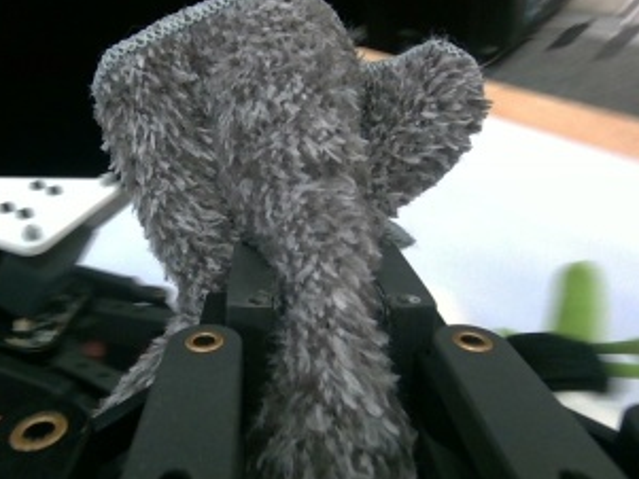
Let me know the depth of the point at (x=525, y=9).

140.6 cm

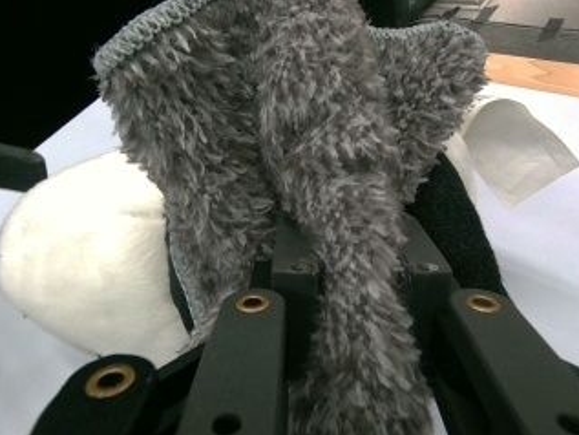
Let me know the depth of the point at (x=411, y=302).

7.5 cm

